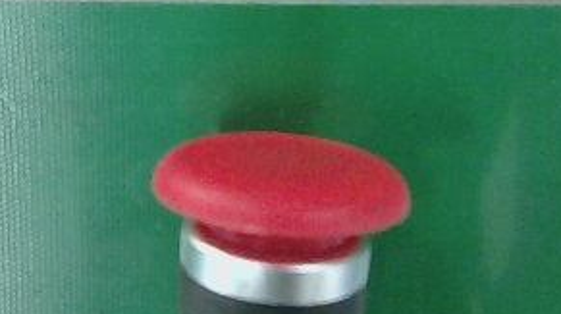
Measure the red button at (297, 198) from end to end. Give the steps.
Actual size ≈ 4.2 cm
Endpoints: (152, 187), (410, 207)
Size in the image = √((410 - 152)² + (207 - 187)²) = 259 px
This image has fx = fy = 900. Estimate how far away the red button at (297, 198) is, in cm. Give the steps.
Depth = focal length · actual size / size in the image = 900 · 4.2 / 259 = 14.6 cm
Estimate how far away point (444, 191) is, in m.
0.162
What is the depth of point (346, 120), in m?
0.162
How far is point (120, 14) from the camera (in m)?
0.161
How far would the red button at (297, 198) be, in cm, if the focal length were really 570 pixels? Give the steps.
Depth = focal length · actual size / size in the image = 570 · 4.2 / 259 = 9.2 cm
